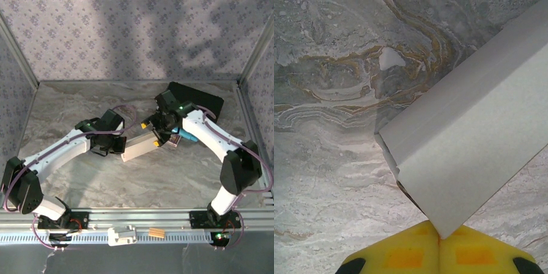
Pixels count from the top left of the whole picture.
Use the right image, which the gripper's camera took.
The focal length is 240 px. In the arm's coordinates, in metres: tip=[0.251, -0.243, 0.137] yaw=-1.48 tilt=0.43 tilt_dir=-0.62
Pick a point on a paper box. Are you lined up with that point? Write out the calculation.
Paper box: at (497, 132)
Going straight down, the gripper lands at: (397, 167)
Gap right in the image ≈ 0.021 m
Gap up in the image ≈ 0.039 m
Image right, in the arm's axes = (cos(yaw), sin(yaw)) = (cos(-1.48), sin(-1.48)) = (0.091, -0.996)
Image up, in the arm's axes = (-sin(yaw), cos(yaw)) = (0.996, 0.091)
Move = gap right × image right + gap up × image up = 0.021 × (0.091, -0.996) + 0.039 × (0.996, 0.091) = (0.041, -0.017) m
Goal = tip + move = (0.251, -0.243) + (0.041, -0.017) = (0.292, -0.260) m
Length of the move = √(0.041² + (-0.017)²) = 0.044 m
Lined up (within 0.02 m)? 0.044 ≥ 0.02, so no
